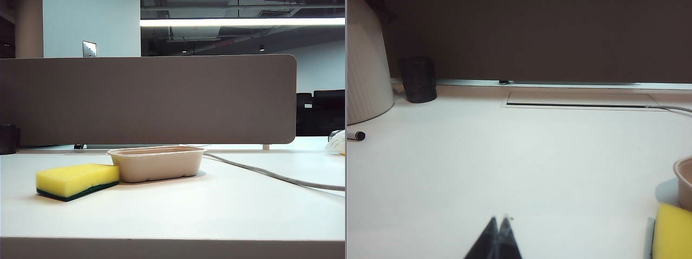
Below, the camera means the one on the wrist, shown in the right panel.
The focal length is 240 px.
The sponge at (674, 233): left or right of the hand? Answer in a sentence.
Relative to my fingers, the sponge at (674, 233) is on my right.
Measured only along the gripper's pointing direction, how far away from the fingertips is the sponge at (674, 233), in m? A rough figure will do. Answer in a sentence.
The forward offset of the sponge at (674, 233) from the gripper's fingertips along the tool axis is 0.10 meters.
